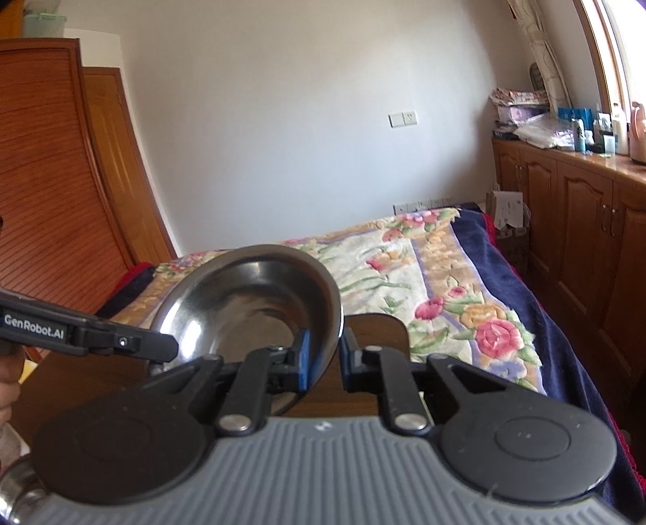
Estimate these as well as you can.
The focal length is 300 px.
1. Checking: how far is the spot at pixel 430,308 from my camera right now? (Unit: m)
0.67
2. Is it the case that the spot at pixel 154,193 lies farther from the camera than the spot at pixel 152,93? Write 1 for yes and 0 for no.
1
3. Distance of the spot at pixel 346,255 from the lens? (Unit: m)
1.05
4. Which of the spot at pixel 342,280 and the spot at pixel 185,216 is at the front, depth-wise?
spot at pixel 342,280
